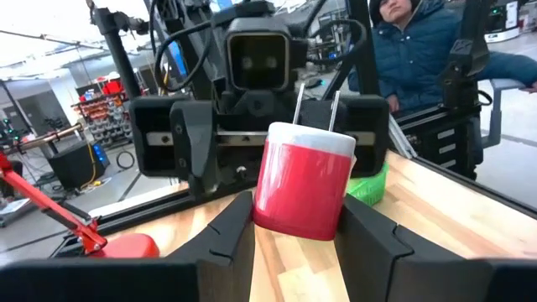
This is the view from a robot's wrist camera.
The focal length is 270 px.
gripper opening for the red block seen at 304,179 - 3 cm
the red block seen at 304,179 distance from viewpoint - 8 cm
